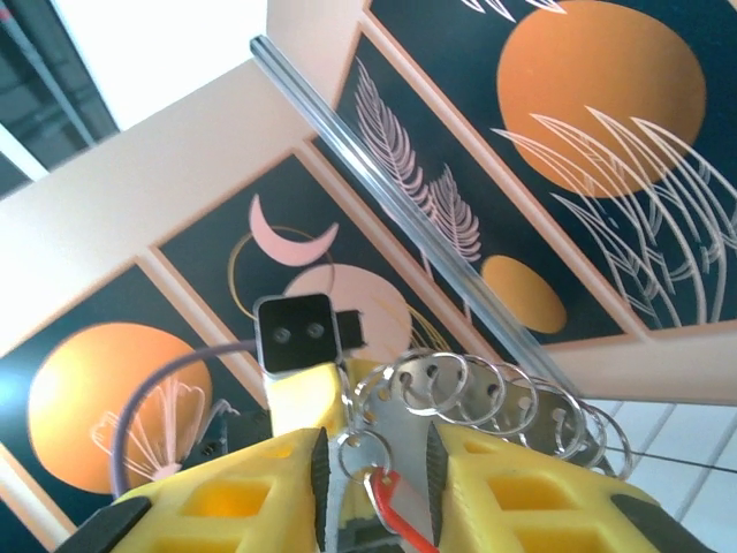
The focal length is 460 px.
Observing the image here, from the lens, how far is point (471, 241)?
0.83 m

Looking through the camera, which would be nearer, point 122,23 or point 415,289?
point 415,289

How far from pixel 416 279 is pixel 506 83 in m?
0.42

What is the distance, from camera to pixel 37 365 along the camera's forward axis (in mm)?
694

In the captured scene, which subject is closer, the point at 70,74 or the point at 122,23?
the point at 122,23

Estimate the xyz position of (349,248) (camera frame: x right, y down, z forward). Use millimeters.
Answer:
(-36, -63, 870)

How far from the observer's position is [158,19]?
1214 millimetres

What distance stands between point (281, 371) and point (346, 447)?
0.296ft

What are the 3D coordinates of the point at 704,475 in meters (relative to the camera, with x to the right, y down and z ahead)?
(0.395, 0.228, 0.530)

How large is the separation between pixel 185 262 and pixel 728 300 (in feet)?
2.56

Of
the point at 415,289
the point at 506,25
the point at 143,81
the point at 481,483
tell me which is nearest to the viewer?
the point at 481,483

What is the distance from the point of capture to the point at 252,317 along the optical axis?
79.8 centimetres

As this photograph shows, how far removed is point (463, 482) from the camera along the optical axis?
0.07m

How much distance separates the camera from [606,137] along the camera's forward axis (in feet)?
1.65

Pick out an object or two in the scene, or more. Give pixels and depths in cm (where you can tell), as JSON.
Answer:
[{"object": "flat silver key", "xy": [402, 447], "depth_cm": 15.9}, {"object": "red tag", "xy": [393, 508], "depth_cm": 16.5}, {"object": "keyring", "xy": [496, 387]}, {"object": "small ring", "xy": [362, 460]}]

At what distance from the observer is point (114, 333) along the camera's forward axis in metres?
0.73

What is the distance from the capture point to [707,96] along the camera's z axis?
1.331ft

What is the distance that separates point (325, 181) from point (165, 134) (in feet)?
0.98
